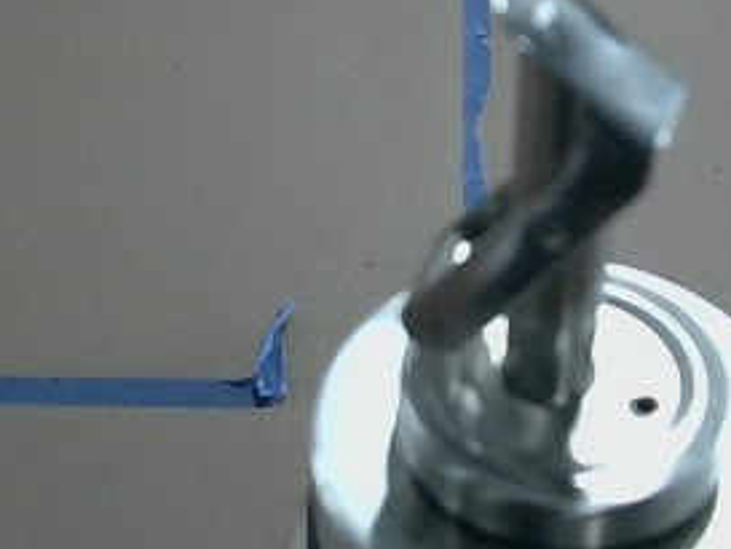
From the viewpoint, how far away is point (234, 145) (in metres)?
0.423

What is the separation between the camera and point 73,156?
1.380 feet

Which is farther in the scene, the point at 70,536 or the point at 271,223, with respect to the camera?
the point at 271,223

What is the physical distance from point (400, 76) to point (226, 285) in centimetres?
11.9

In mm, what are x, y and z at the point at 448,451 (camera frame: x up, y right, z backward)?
(-17, 8, -115)

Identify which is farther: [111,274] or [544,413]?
[111,274]

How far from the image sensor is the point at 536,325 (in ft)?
0.368

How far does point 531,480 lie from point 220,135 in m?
0.329

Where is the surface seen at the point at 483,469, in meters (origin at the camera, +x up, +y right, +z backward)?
(-0.018, 0.011, -0.113)

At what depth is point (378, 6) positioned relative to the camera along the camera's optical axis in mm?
484

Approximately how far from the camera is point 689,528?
115 mm

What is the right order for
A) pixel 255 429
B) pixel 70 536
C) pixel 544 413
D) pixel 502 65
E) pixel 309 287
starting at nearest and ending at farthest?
pixel 544 413 < pixel 70 536 < pixel 255 429 < pixel 309 287 < pixel 502 65

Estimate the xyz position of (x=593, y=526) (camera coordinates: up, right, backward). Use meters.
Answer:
(-0.023, 0.021, -0.111)

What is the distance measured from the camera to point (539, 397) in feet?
0.382

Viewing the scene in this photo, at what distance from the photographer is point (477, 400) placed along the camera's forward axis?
0.117 meters

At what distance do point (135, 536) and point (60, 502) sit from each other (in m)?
0.023

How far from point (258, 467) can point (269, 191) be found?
4.40 inches

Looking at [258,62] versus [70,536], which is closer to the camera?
[70,536]

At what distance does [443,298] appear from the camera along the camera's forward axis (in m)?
0.113

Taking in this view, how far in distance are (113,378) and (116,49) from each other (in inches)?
6.33

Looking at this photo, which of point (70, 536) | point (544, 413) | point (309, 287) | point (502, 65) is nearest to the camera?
point (544, 413)

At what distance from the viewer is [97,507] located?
31.8cm

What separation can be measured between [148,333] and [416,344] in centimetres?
25.2
